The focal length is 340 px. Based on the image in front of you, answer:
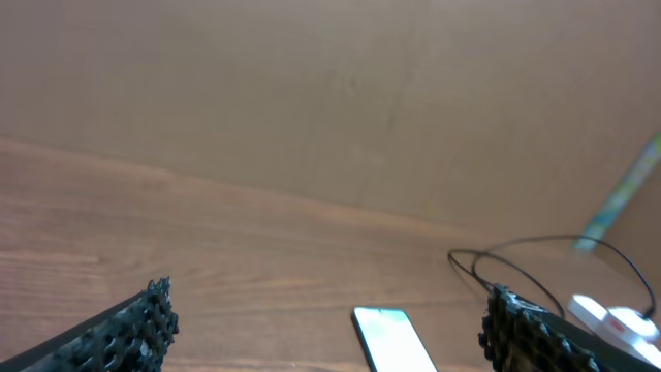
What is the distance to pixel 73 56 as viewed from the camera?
19.29 inches

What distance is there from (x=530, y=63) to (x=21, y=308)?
846 mm

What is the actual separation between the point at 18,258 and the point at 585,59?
97.8cm

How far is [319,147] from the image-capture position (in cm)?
63.7

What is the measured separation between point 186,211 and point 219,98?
0.657 ft

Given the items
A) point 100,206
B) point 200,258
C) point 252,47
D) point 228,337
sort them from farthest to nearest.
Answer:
point 252,47
point 100,206
point 200,258
point 228,337

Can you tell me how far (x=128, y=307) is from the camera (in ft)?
0.259

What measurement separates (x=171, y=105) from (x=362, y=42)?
1.106 feet

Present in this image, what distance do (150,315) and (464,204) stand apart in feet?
2.542

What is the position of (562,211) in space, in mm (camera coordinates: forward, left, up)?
(867, -602, -63)

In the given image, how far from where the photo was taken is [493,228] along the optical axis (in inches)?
32.63

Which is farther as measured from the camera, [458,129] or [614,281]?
[614,281]

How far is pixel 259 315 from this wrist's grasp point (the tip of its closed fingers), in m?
0.289

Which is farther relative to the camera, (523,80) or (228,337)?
(523,80)

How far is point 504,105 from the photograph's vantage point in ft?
2.287

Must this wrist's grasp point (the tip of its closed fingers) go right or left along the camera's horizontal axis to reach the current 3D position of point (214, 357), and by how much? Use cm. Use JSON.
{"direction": "left", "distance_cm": 10.3}

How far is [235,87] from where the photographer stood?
561mm

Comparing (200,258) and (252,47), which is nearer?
(200,258)

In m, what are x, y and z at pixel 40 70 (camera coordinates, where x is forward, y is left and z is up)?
(0.488, 0.426, 0.170)

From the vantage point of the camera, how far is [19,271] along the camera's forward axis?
307 millimetres

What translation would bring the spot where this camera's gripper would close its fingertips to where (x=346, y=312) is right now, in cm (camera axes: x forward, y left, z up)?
(30.8, -1.9, -11.7)

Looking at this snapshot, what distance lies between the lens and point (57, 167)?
18.75 inches

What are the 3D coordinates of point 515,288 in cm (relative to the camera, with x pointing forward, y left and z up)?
(60.0, -33.2, -18.3)

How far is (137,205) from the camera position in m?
0.458

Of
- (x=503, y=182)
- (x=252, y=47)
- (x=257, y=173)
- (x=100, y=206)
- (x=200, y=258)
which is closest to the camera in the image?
(x=200, y=258)

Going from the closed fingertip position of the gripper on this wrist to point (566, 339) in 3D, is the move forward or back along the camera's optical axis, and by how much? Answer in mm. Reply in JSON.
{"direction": "back", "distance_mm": 29}

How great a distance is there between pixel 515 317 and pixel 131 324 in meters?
0.093
